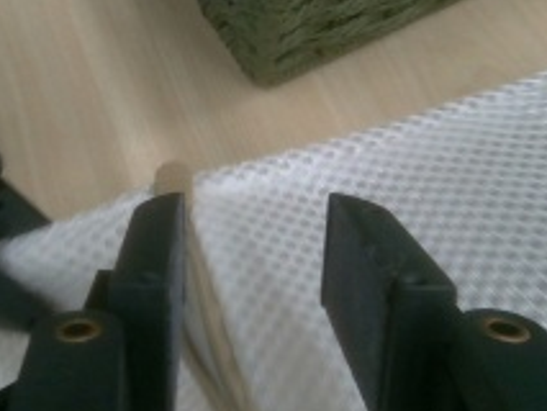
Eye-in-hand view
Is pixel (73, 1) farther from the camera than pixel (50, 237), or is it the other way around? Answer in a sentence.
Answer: In this photo, of pixel (73, 1) and pixel (50, 237), the more distant one is pixel (73, 1).
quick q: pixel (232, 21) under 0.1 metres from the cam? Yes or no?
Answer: No.
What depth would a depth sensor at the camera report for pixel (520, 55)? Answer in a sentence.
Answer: In camera coordinates, pixel (520, 55) has a depth of 0.242 metres.
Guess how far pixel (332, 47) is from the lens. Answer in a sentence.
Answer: Seen from the camera, pixel (332, 47) lies at a depth of 0.220 metres.
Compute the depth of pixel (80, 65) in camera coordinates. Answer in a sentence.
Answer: The distance between the lens and pixel (80, 65) is 0.218 metres.
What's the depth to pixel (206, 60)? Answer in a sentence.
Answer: In camera coordinates, pixel (206, 60) has a depth of 0.226 metres.
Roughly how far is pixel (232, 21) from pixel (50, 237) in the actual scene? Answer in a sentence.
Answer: The 3D distance between pixel (232, 21) and pixel (50, 237) comes to 0.111 metres.
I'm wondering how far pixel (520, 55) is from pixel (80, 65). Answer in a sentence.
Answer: Measured point to point, pixel (80, 65) and pixel (520, 55) are 0.180 metres apart.
